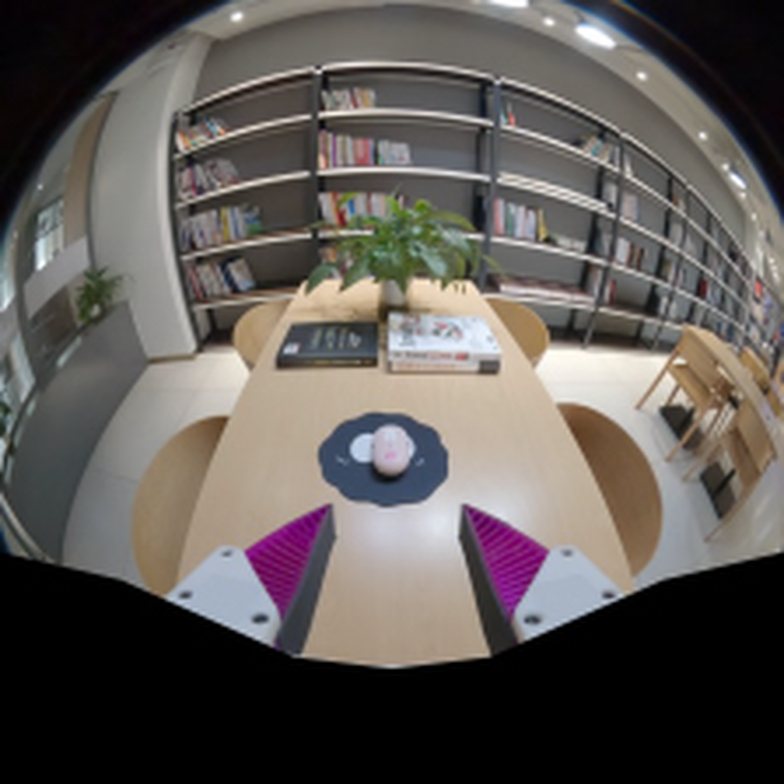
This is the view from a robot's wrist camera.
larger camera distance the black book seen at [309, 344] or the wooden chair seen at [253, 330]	the wooden chair
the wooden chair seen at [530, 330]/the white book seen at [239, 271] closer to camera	the wooden chair
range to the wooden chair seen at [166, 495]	49.1 cm
